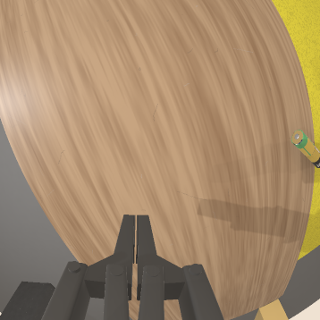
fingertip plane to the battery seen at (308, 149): 2.1 centimeters
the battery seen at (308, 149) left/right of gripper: right
